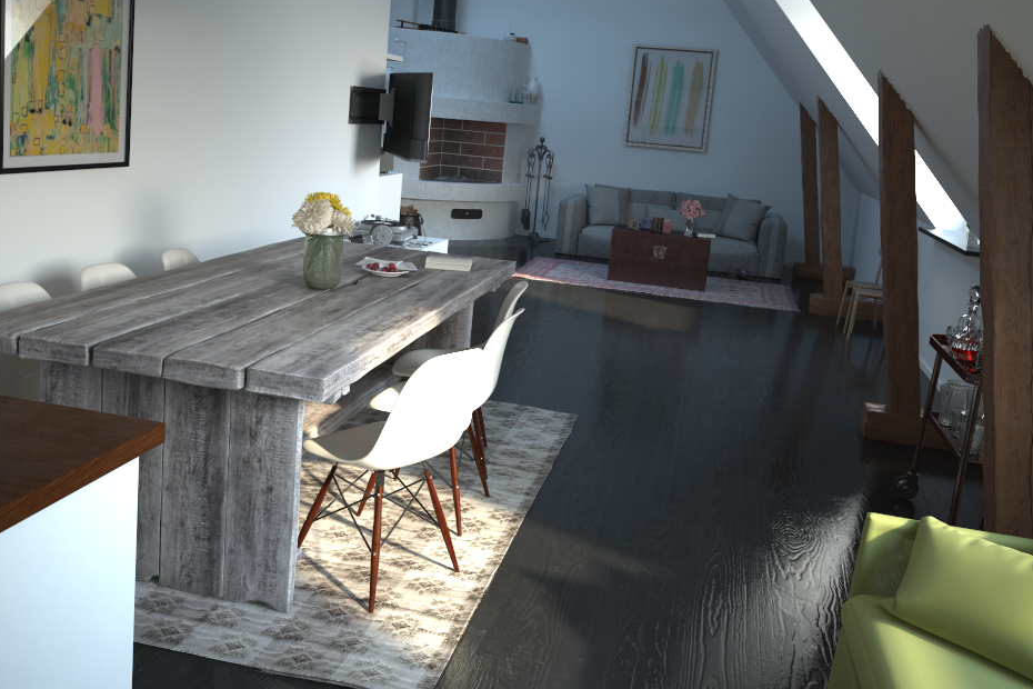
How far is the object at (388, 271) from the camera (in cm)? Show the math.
Endpoints: (363, 268), (415, 269)
True span: about 22.3 cm
Span in the image = sqrt((415 - 363)^2 + (269 - 268)^2) = 52 px
Focal length: about 990 px
Distance = focal length * true span / span in the image = 990 * 22.3 / 52 = 424.6 cm
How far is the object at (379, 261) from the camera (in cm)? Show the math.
Endpoints: (357, 262), (403, 260)
True span: about 20.6 cm
Span in the image = sqrt((403 - 357)^2 + (262 - 260)^2) = 46 px
Distance = focal length * true span / span in the image = 990 * 20.6 / 46 = 443.3 cm
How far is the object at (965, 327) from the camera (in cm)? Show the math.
Endpoints: (971, 286), (971, 369)
True span: about 31.6 cm
Span in the image = 369 - 286 = 83 px
Distance = focal length * true span / span in the image = 990 * 31.6 / 83 = 376.9 cm
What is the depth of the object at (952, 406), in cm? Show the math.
Endpoints: (956, 380), (953, 427)
True span: about 18.9 cm
Span in the image = sqrt((956 - 953)^2 + (427 - 380)^2) = 47 px
Distance = focal length * true span / span in the image = 990 * 18.9 / 47 = 398.1 cm
